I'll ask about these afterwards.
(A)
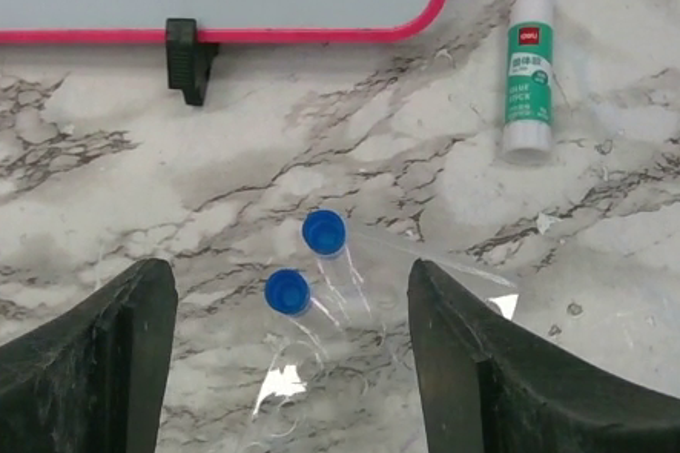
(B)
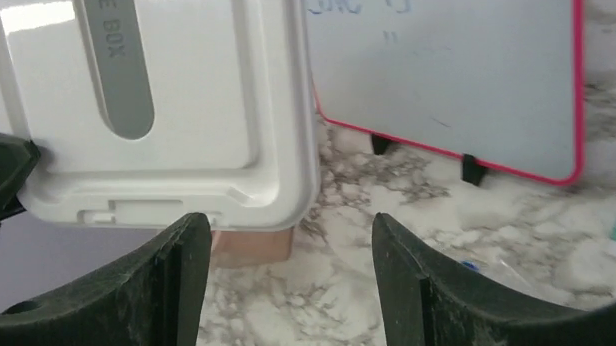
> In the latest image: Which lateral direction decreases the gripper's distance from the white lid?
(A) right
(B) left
B
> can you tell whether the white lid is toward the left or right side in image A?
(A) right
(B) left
A
